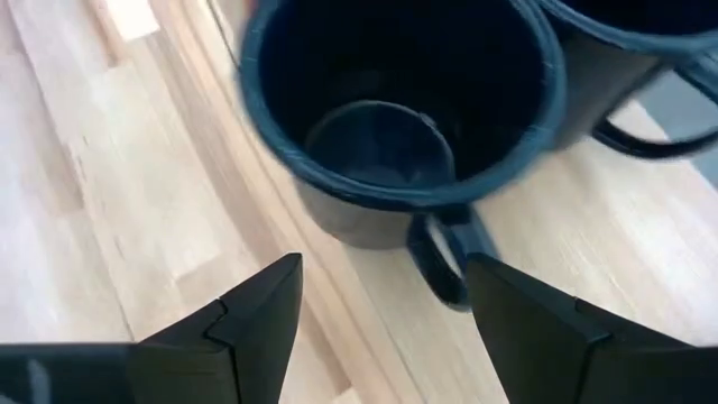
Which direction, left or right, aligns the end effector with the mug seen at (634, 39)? Easy: right.
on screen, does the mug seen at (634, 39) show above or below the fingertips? In the picture, the mug seen at (634, 39) is above the fingertips.
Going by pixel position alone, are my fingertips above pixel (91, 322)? Yes.
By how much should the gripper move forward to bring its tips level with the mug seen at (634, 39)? Roughly 4.2 centimetres.
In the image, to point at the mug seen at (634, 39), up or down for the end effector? Move up in the image.
